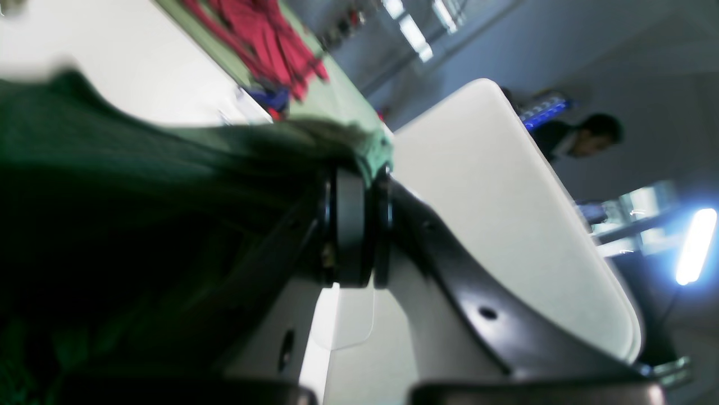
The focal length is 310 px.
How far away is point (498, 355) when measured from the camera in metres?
0.048
